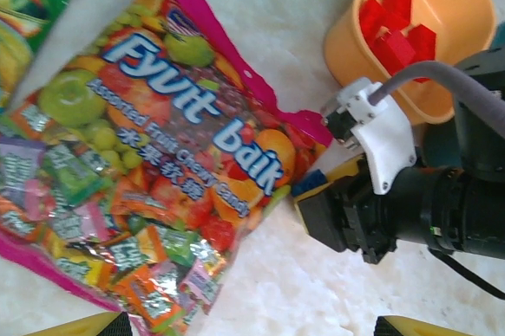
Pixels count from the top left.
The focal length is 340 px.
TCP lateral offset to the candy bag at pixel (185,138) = Left 48 mm.
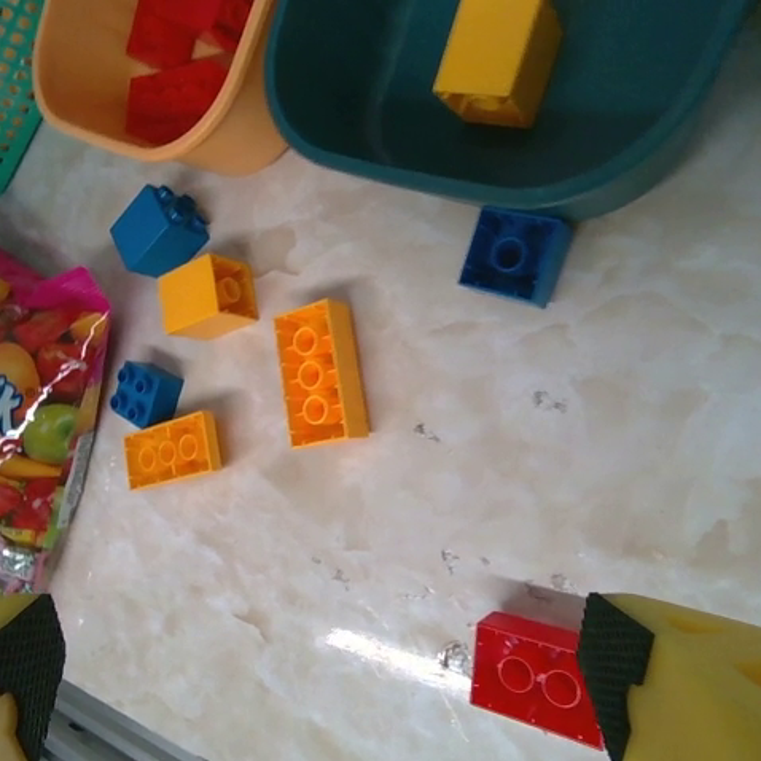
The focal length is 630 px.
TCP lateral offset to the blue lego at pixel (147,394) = Left 95 mm.
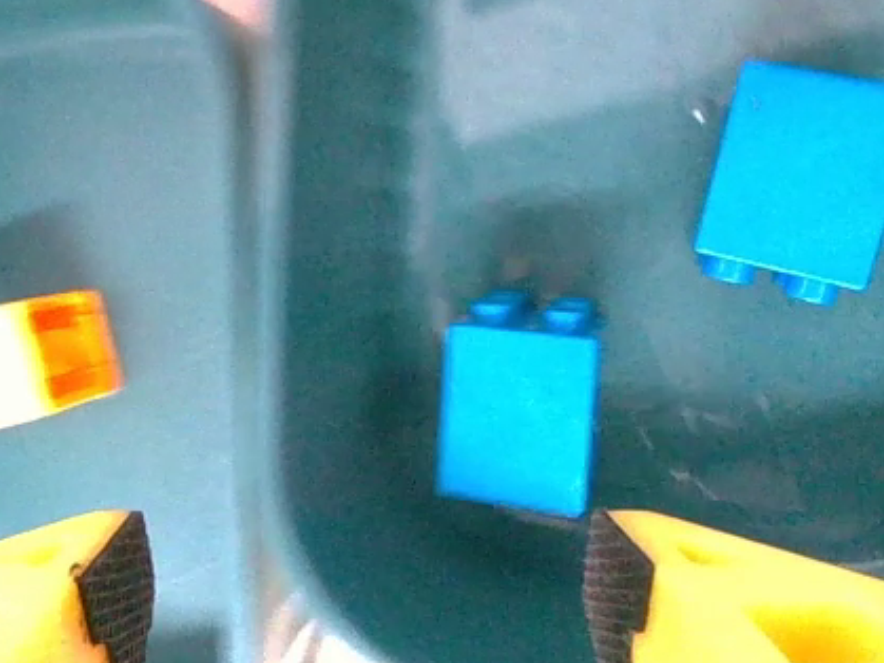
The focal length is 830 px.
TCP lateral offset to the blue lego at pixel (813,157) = Right 85 mm.
